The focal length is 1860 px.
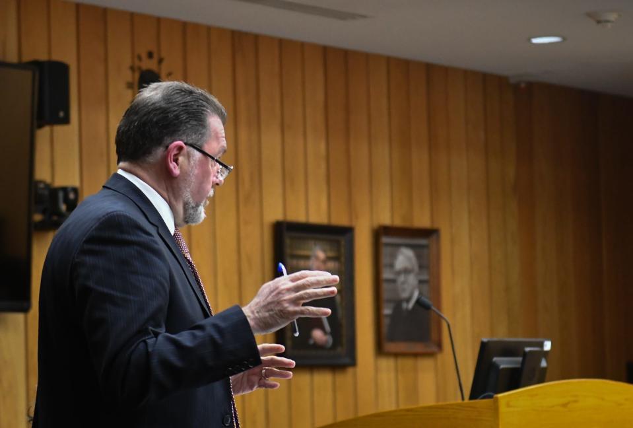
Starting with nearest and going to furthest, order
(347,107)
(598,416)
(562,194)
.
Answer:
(598,416)
(347,107)
(562,194)

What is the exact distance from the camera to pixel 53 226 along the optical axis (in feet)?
29.0

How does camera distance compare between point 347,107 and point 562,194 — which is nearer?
point 347,107

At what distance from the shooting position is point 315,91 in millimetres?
11125

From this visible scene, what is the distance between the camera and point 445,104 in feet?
40.4

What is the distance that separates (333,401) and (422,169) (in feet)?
6.09

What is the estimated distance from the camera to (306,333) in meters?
10.7

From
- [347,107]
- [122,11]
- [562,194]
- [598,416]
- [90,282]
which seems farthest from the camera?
[562,194]

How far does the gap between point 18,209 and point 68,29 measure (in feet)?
3.73

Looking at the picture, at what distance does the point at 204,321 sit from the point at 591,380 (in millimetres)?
2179

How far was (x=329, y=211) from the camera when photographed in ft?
36.3

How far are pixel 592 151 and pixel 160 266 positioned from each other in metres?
10.4

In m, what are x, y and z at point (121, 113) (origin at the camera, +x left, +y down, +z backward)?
(0.99, -0.51, -9.48)

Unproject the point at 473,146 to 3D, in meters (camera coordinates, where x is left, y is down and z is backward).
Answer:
(-1.05, -0.45, -12.51)

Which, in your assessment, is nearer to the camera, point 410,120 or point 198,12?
point 198,12

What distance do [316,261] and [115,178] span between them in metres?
6.66

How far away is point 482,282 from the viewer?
12.5 m

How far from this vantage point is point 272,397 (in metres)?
10.4

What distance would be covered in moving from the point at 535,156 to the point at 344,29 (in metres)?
3.06

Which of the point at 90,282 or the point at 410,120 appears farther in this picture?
the point at 410,120

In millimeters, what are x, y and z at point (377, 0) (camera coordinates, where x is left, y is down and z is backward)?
(-312, -1094, -9578)

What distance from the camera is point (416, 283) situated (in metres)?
11.8

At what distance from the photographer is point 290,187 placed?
10.8 meters
